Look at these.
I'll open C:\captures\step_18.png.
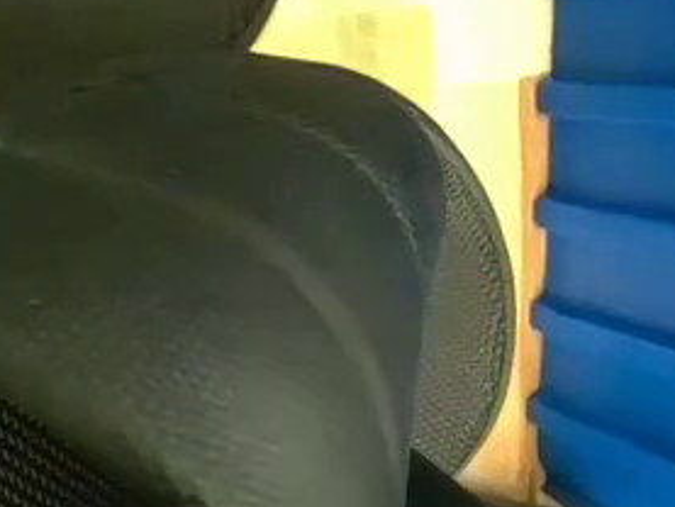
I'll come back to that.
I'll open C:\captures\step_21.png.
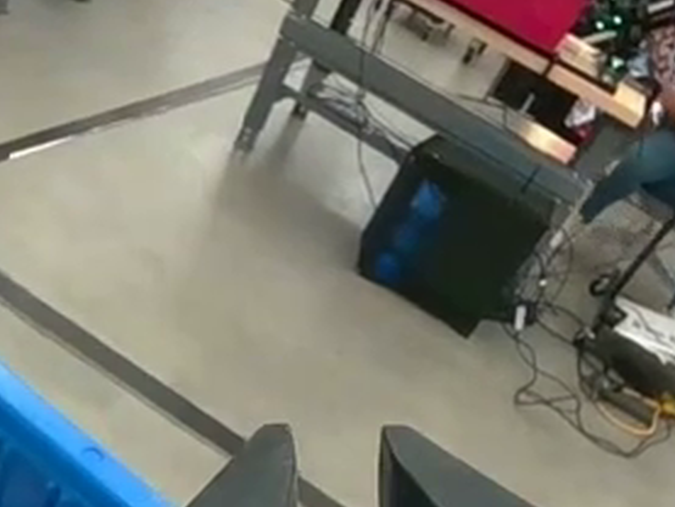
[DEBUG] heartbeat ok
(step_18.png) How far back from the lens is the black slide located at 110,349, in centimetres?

Somewhere near 6.3 cm.

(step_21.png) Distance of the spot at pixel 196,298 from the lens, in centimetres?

Depth: 231.4 cm.

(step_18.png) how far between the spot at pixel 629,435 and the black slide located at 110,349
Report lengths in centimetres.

I'd say 20.0 cm.

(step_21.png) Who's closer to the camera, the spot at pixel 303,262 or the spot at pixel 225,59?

I'd say the spot at pixel 303,262.

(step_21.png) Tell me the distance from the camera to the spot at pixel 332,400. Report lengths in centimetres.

Close to 220.0 cm.

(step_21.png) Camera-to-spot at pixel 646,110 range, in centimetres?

It's roughly 276.5 cm from the lens.

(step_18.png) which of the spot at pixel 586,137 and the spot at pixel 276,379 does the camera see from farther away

The more distant is the spot at pixel 586,137.

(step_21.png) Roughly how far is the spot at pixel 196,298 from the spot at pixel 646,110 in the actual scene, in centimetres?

Around 162.3 cm.

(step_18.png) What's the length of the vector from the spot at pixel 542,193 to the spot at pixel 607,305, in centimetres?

About 3.7 cm apart.

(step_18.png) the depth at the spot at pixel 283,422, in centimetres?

Depth: 6.7 cm.

